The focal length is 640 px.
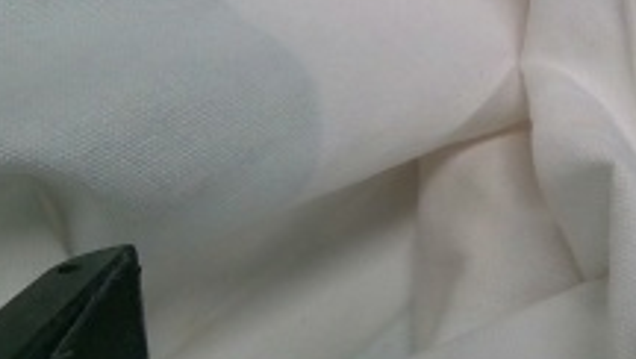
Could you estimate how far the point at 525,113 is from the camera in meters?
0.182

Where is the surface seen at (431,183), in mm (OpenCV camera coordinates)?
(32, 1, 182)

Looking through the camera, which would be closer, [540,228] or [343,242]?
[540,228]

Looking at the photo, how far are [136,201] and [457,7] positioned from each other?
105mm

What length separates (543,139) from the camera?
137mm

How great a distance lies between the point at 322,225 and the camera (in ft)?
0.598

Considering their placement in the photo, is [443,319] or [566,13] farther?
[566,13]

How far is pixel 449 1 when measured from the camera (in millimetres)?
180

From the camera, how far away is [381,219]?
0.617 ft

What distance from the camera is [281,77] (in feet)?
0.486

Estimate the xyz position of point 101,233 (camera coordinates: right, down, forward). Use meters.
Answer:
(-0.045, 0.012, 0.136)

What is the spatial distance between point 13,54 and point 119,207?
0.118 feet

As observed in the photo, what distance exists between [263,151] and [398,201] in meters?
0.061

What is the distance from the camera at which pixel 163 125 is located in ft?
0.431

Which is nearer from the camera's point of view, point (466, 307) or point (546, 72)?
point (466, 307)

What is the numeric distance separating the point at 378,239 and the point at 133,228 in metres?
0.076

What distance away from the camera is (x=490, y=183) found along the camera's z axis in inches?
6.67

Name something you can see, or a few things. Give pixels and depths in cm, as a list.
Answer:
- fabric [343, 248]: 18.3 cm
